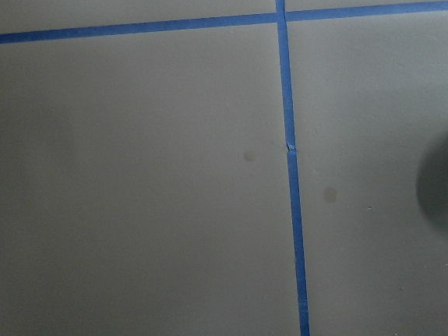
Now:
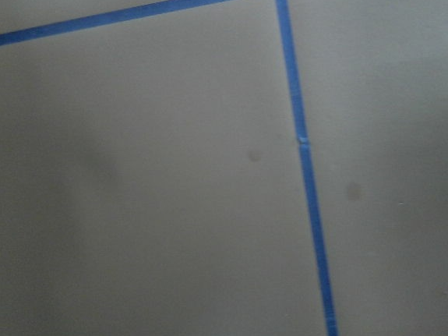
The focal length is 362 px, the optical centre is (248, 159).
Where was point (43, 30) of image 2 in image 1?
[77, 33]
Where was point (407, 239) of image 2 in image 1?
[372, 239]
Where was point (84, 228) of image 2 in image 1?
[94, 208]
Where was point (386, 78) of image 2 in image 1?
[363, 102]
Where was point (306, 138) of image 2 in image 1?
[294, 146]
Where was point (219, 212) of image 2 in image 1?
[214, 203]
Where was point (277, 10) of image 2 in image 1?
[279, 38]
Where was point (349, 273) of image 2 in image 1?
[321, 265]
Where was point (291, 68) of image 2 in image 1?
[287, 87]
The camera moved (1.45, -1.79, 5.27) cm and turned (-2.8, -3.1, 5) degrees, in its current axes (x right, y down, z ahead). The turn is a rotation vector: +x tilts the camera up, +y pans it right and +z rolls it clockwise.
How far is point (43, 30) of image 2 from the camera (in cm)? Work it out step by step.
Match in image 1: (77, 33)
Lens distortion: small
With the camera's turn undone = (77, 33) rotated by (2.8, 3.1, -5) degrees = (87, 31)
Disparity in x = 87 - 43 = 44 px
Pixels from centre = 87 - 248 = -161 px
Depth = (focal length * move right - pixels from centre * move ahead) / disparity = (362 * 1.45 - (-161) * 5.27) / 44 = (524.9 - (-848.47)) / 44 = 1373.37 / 44 = 31.2 cm
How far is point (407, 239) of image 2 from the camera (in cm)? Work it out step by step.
Match in image 1: (372, 239)
Lens distortion: small
With the camera's turn undone = (372, 239) rotated by (2.8, 3.1, -5) degrees = (399, 210)
Disparity in y = 210 - 239 = -29 px
Pixels from centre = 210 - 159 = 51 px
Depth = (focal length * move down - pixels from centre * move ahead) / disparity = (362 * (-1.79) - 51 * 5.27) / (-29) = (-647.98 - 268.77) / (-29) = -916.75 / (-29) = 31.6 cm
